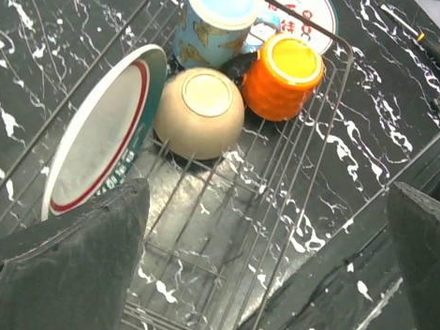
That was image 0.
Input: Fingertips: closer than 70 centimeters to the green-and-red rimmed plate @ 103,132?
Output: Yep.
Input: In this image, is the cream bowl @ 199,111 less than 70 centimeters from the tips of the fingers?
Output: Yep.
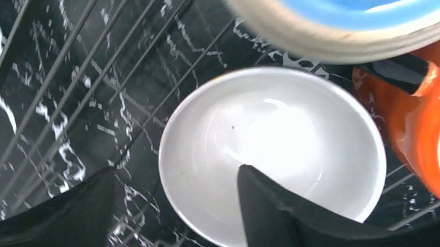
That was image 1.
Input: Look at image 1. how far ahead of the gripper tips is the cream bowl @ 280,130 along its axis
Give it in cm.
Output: 6.1
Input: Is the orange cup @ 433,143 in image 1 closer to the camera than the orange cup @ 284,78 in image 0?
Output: Yep.
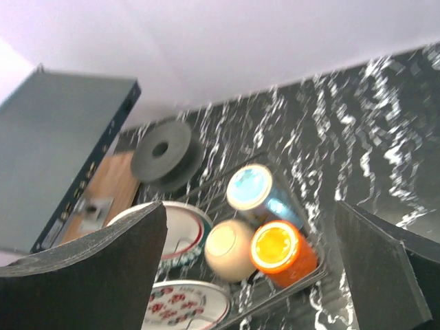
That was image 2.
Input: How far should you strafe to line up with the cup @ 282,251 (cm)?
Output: right: 5.0
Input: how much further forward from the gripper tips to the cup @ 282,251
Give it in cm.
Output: 10.6
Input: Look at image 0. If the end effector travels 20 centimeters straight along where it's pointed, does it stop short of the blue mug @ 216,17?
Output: Yep.
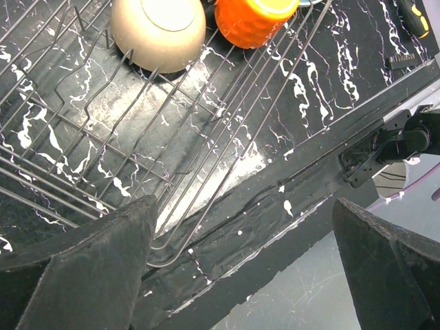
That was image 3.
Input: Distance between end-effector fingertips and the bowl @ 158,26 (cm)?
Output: 25.6
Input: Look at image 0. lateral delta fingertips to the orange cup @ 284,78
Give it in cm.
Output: right: 1.6
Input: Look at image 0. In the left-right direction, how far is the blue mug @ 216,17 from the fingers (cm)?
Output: left: 6.0
